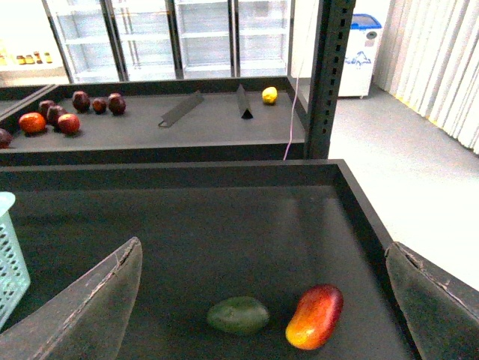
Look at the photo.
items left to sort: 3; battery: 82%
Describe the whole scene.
A dark, flat surface with a raised rim holds a green oval item and a red-and-orange one, with the gripper's two fingers reaching in from the sides. Behind it is another dark surface with several dark red and reddish-orange round items, two dark flat pieces and a small yellow item. A white-framed structure and a pale floor are in the background.
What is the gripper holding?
Nothing
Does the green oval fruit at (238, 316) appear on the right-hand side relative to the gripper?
no
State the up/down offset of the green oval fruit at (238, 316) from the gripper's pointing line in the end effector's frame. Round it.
Approximately 34 cm down.
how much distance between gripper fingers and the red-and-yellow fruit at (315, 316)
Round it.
The red-and-yellow fruit at (315, 316) is 41 cm away.
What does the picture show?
A gripper's view of a dark surface with a green oval item and a red-and-orange item on it, and more fruit-like items on another surface behind.
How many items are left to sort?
There are 3 items left to sort.
